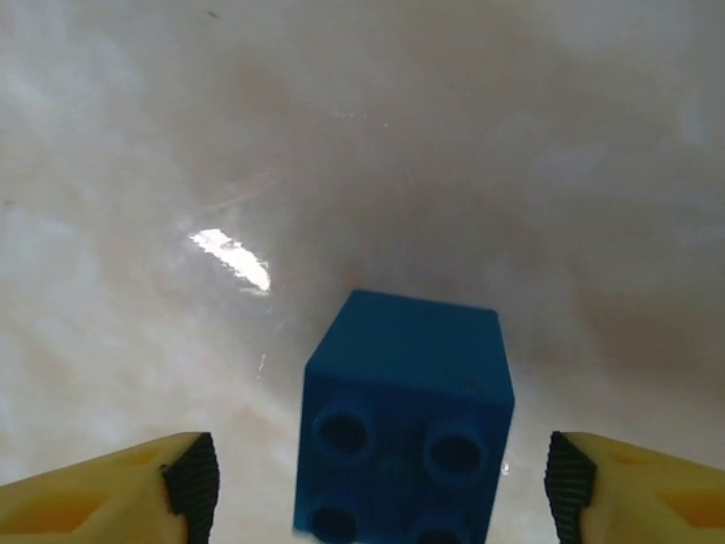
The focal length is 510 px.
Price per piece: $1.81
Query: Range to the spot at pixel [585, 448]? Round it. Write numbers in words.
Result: eight centimetres
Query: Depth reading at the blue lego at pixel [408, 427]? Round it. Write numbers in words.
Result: seven centimetres
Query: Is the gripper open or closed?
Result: The gripper is open, with its fingers held apart.
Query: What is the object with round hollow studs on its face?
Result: A blue toy building brick
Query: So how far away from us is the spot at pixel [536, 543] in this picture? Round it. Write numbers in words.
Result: twelve centimetres
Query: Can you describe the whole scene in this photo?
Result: A blue toy building brick with round studs sits on a pale, glossy, mottled surface. Two yellow gripper fingers with dark pads reach in from the lower left and lower right, on either side of the brick. A bright patch of light reflects off the surface to the left of centre.
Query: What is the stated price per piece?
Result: $1.81
